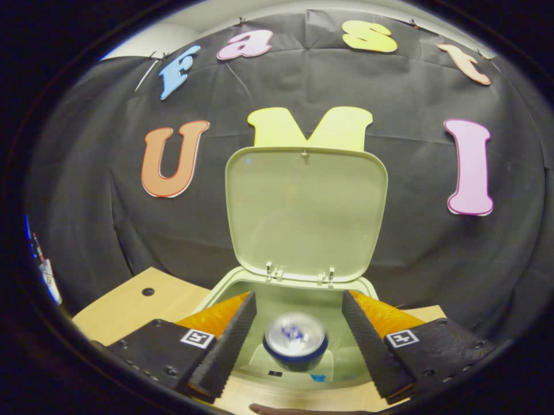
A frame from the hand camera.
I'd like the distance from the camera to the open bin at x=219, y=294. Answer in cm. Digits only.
20.1

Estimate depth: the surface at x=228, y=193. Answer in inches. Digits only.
8.7

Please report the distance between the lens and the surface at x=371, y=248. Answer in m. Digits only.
0.202

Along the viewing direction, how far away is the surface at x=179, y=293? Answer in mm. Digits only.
518

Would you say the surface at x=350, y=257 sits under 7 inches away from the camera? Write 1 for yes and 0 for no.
0

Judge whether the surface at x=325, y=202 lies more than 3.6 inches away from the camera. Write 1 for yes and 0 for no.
1

